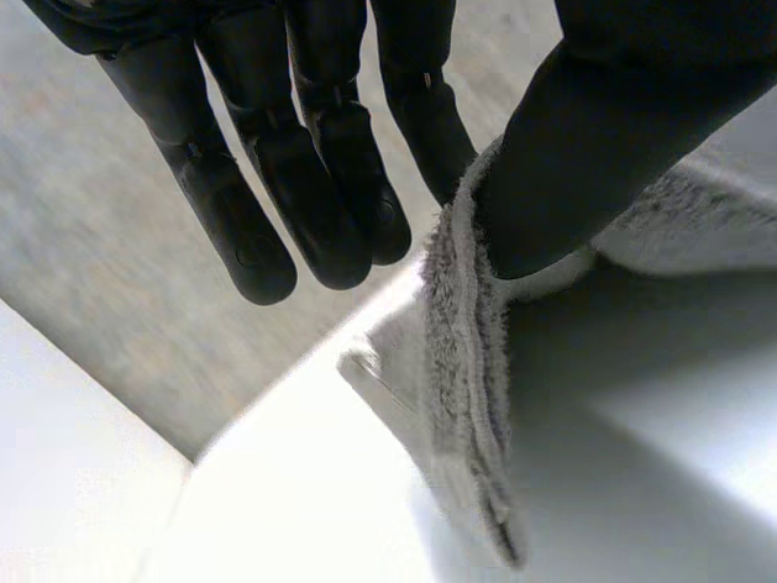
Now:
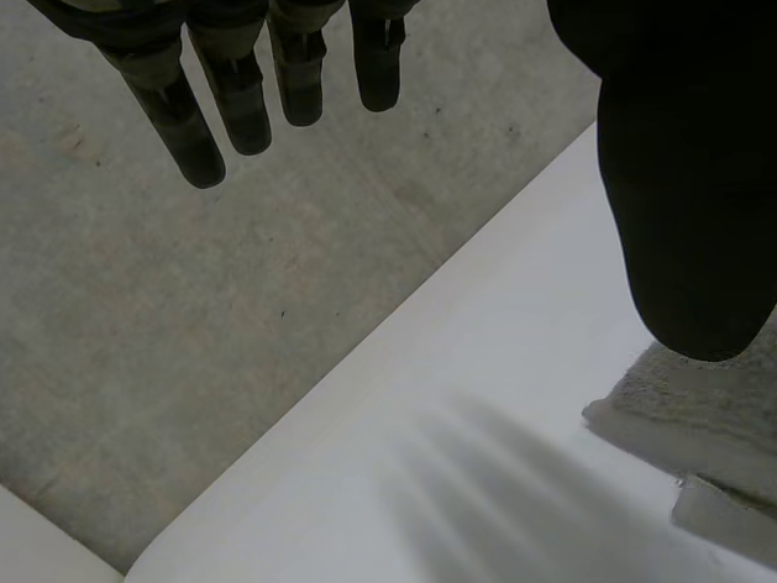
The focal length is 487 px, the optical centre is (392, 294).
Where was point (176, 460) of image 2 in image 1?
[240, 357]
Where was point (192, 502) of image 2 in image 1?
[256, 399]
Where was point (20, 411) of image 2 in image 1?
[94, 298]
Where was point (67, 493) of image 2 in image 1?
[139, 381]
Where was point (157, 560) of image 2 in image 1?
[224, 447]
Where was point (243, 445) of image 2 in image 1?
[307, 347]
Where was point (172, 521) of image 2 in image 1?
[237, 417]
